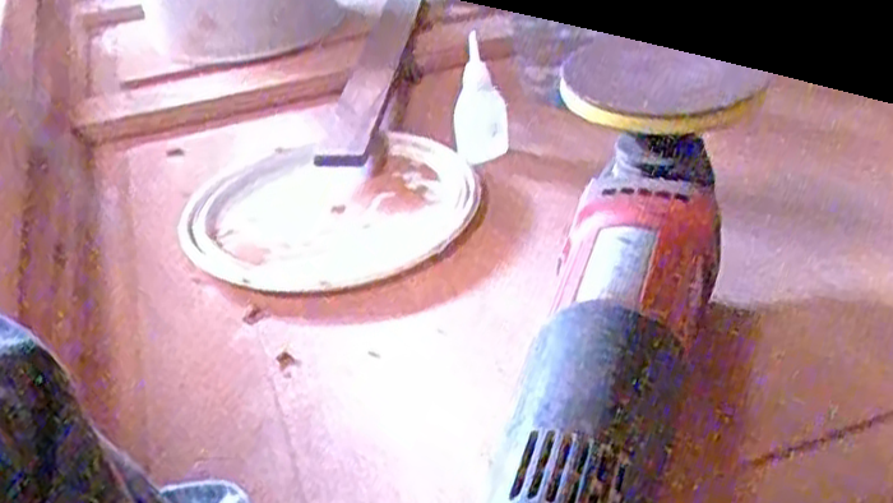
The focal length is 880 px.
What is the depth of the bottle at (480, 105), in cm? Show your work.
Endpoints: (473, 30), (478, 165)
Real span: about 8.4 cm
Span in pixels = sqrt((478 - 473)^2 + (165 - 30)^2) = 135 px
Depth = focal length * real span / span in pixels = 880 * 8.4 / 135 = 54.8 cm
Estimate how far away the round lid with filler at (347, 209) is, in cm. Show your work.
Endpoints: (177, 239), (481, 190)
Real span: about 18.6 cm
Span in pixels = sqrt((481 - 177)^2 + (239 - 190)^2) = 308 px
Depth = focal length * real span / span in pixels = 880 * 18.6 / 308 = 53.1 cm
